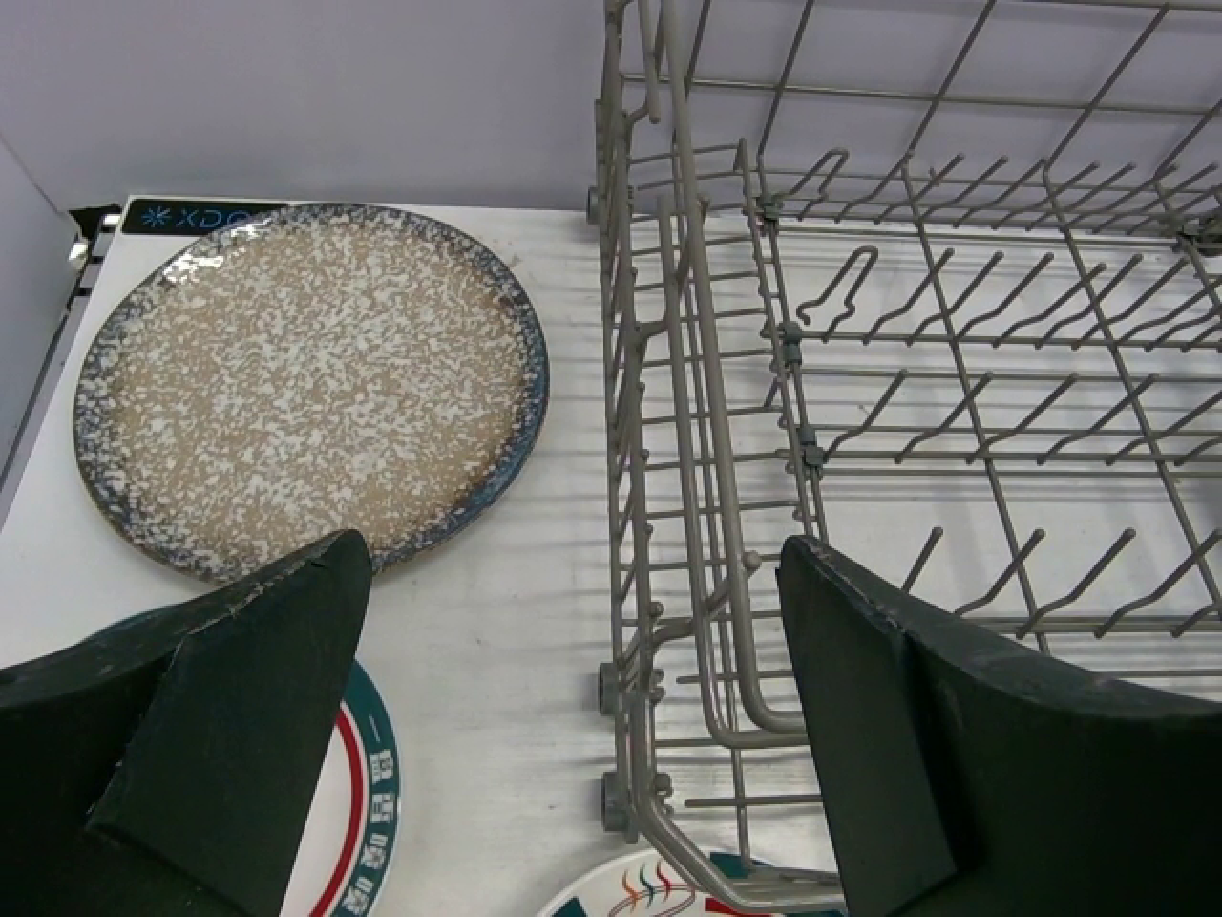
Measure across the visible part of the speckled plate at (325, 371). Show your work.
True span ≈ 27.3 cm
Edge pixels: (74, 408), (546, 372)
Span in pixels = sqrt((546 - 74)^2 + (408 - 372)^2) = 473 px
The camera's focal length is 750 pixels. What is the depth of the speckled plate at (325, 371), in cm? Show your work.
Depth = focal length * true span / span in pixels = 750 * 27.3 / 473 = 43.3 cm
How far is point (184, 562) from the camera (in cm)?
38.9
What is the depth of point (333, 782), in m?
0.35
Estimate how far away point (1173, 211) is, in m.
0.56
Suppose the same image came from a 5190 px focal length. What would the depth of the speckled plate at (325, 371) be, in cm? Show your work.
Depth = focal length * true span / span in pixels = 5190 * 27.3 / 473 = 299.5 cm
